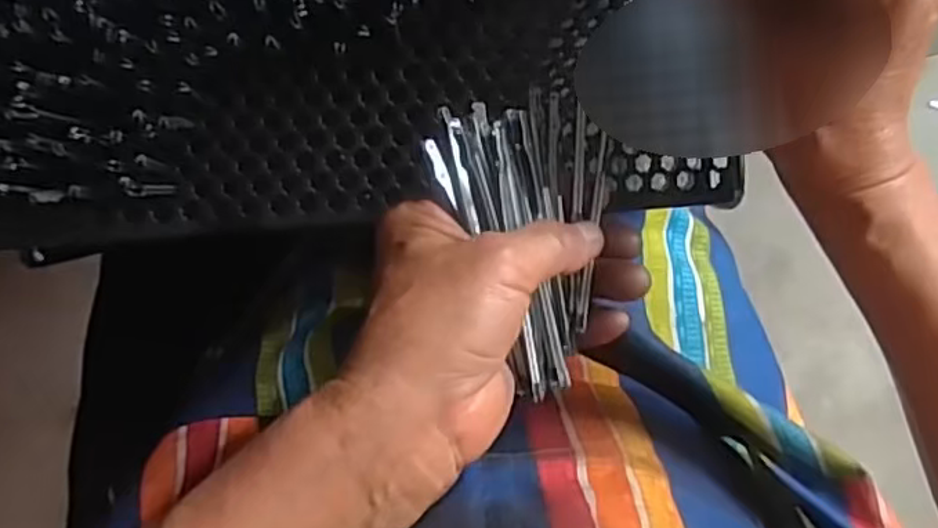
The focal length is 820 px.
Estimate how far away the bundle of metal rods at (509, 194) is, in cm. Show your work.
Edge pixels: (443, 107), (559, 391)
True size ≈ 12.0 cm
Size in pixels = √((559 − 443)² + (391 − 107)²) = 307 px
Depth = focal length × true size / size in pixels = 820 × 12.0 / 307 = 32.1 cm
